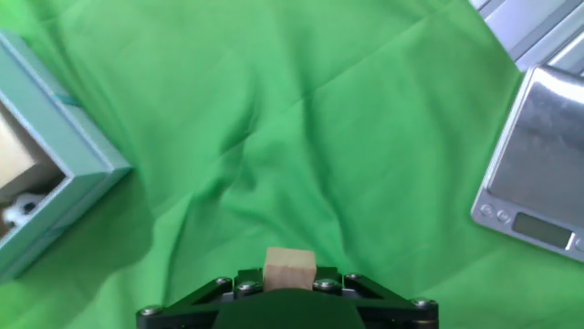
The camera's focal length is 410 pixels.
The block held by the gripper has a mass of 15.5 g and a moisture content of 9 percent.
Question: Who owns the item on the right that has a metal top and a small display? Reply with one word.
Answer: Unknown

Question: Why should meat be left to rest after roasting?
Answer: Resting helps the meat hold on to its juices when it is cut.

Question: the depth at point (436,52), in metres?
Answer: 0.315 m.

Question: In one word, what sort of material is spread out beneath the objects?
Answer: Cloth

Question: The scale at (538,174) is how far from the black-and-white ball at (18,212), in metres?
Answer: 0.389 m.

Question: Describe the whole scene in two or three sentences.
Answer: A black gripper at the bottom holds a light tan block above a wrinkled green cloth. On the left is an open blue-green box with a pale block and a small black-and-white object inside. On the right is a silver digital scale, with part of a grey-white object in the top corner.

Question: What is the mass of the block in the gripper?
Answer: 15.5 g

